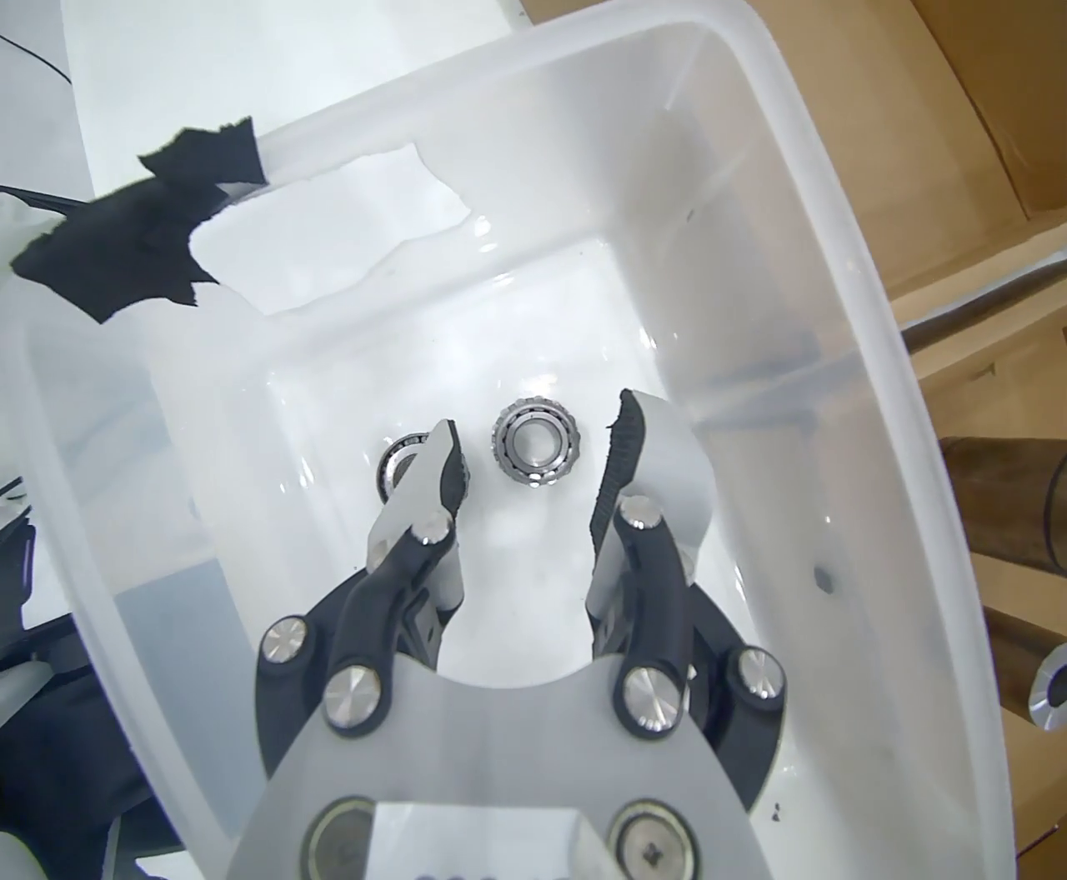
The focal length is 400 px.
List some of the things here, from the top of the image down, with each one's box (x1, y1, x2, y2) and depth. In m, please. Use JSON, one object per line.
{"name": "translucent plastic bin", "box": [0, 0, 1013, 880], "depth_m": 0.136}
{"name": "black tape piece", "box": [12, 118, 266, 323], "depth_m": 0.089}
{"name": "metal roller bearing", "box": [493, 397, 580, 487], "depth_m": 0.174}
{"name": "metal roller bearing", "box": [376, 432, 469, 502], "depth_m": 0.164}

